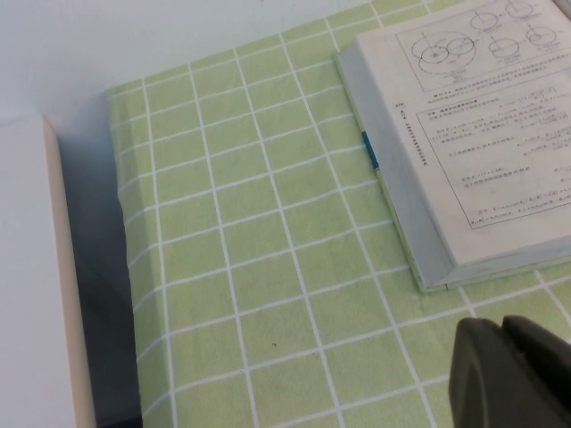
Between the spot at (x=498, y=349) and the spot at (x=45, y=308), which is further from where the shot was taken? Answer: The spot at (x=45, y=308).
What's the camera depth reading for the spot at (x=65, y=175)? Answer: Approximately 57.2 centimeters.
is the spot at (x=371, y=288) closer than 23 centimeters to the camera
Write 1 for yes and 0 for no. Answer: 0
